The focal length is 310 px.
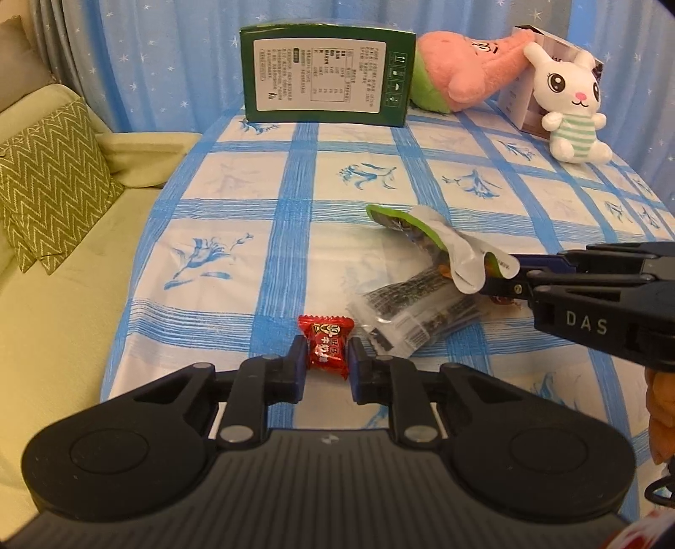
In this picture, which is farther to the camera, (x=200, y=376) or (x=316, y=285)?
(x=316, y=285)

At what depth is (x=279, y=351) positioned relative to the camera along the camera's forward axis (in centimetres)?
17.0

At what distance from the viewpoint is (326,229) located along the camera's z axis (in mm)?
235

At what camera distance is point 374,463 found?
5.2cm

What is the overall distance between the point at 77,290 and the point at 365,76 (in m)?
0.752

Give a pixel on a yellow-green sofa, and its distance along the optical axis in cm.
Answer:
(63, 296), 56.4 cm

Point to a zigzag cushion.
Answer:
(47, 186)

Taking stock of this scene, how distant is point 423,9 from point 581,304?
708 millimetres

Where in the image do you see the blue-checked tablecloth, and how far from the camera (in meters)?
(295,203), 0.253 meters

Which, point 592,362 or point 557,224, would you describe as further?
point 557,224

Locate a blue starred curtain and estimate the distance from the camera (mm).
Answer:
(169, 55), 679 mm

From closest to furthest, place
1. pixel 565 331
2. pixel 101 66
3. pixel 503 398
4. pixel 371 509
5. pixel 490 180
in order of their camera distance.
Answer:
pixel 371 509 → pixel 503 398 → pixel 565 331 → pixel 490 180 → pixel 101 66

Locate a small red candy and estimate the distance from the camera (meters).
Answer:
(326, 347), 0.148 meters

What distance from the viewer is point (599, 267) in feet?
0.452

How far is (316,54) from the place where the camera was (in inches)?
11.71

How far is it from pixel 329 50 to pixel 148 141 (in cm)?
69.5

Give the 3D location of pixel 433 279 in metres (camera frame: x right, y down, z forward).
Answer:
(0.061, 0.007, 0.179)

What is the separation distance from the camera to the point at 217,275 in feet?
0.664

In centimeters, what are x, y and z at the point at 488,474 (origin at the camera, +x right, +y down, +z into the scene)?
(3.0, 3.9, 4.4)

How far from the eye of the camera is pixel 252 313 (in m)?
0.186

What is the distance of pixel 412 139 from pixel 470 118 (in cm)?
16.6

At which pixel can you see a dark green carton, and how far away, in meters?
(327, 74), 0.316 meters

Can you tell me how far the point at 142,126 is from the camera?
87.2cm
